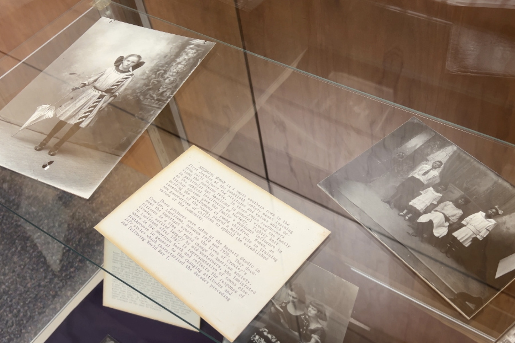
Of the surface at column 410, row 230 and the surface at column 110, row 117, the shallower in depth is the surface at column 410, row 230.
The range from the camera to the cream colored card at column 143, row 285 is 31 inches.
The camera is separated from the surface at column 263, row 169 by 33 inches.
Measured point to point, the surface at column 110, row 117 and the cream colored card at column 143, row 285 are 9 inches apart.
The surface at column 338, row 125 has a depth from the camera of 34 inches.
